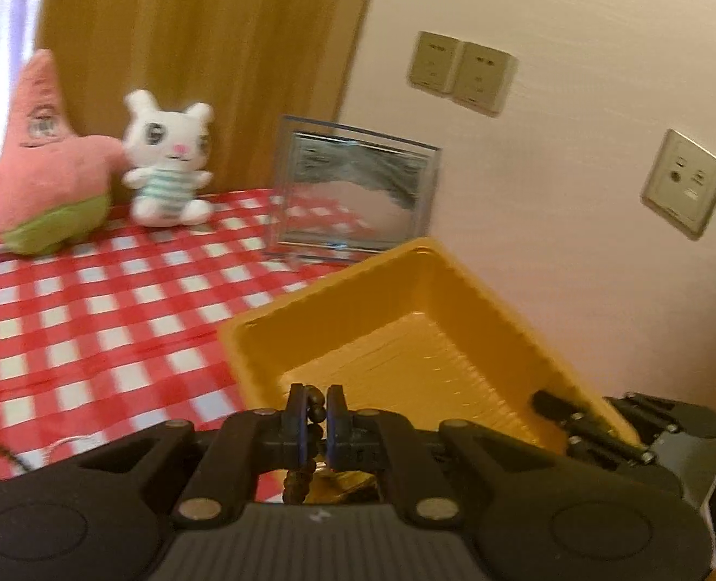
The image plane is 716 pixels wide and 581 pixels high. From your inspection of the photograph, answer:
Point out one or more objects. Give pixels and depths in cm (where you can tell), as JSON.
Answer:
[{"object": "yellow tray", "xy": [243, 348], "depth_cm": 30.2}, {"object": "dark beaded bracelet", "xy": [301, 472]}]

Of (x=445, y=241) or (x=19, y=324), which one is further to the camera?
(x=445, y=241)

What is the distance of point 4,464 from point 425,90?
25.55 inches

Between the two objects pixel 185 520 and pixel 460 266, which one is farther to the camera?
pixel 460 266

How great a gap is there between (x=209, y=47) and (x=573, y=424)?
590mm

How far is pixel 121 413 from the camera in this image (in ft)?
0.867

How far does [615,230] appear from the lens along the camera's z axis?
38.1cm

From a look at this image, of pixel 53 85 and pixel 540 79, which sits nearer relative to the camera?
pixel 53 85

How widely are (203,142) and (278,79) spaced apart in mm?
176

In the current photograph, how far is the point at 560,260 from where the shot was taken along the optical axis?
44.1 cm

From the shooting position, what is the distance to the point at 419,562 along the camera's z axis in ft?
0.156

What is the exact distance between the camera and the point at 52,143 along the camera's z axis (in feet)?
1.073

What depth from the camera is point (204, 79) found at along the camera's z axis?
1.588 feet

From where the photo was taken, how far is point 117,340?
0.320m

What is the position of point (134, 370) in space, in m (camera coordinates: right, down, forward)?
(-0.188, 0.068, 0.301)

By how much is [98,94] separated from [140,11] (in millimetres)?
122

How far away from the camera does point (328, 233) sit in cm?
50.6

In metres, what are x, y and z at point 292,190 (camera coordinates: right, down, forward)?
(-0.076, -0.119, 0.464)
